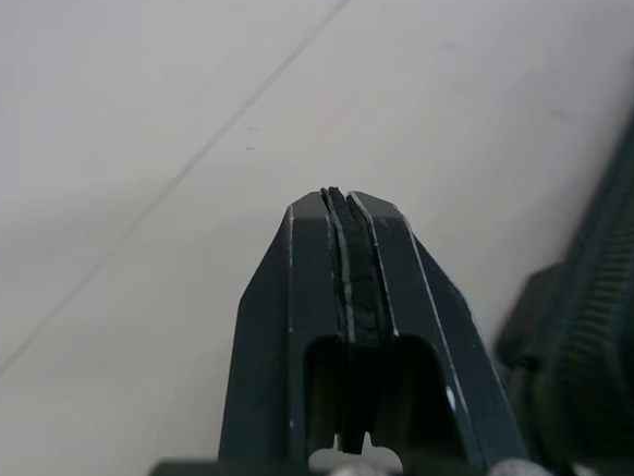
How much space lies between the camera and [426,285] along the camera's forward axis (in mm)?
61

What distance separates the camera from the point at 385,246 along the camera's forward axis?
0.065 metres

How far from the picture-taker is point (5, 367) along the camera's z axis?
4.35 inches

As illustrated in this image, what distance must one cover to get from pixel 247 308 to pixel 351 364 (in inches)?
0.63

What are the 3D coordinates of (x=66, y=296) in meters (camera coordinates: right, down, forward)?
(-0.071, 0.017, 0.120)

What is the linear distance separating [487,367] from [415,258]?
0.018 metres

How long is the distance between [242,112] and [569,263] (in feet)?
0.405

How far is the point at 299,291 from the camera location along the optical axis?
0.059 m

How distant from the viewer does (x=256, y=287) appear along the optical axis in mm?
63

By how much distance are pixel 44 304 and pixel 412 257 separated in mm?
108

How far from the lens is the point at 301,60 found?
0.608ft

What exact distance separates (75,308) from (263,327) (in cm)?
8.4

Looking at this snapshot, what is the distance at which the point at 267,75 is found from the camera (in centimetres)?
18.1

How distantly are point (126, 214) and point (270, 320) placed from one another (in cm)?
9.7

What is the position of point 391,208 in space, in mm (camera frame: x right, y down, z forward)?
(13, -5, 75)

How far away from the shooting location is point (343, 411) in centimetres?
6.2

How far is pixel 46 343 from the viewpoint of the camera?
0.113 m

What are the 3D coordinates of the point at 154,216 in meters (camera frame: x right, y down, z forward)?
(-0.051, -0.007, 0.135)
